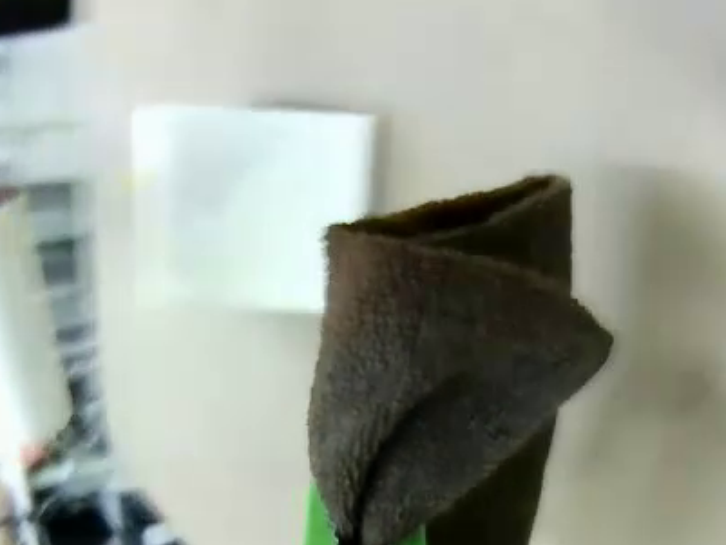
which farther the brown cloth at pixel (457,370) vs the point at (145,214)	point at (145,214)
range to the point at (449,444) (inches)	4.8
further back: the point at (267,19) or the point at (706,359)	point at (267,19)
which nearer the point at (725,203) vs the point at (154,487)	point at (725,203)
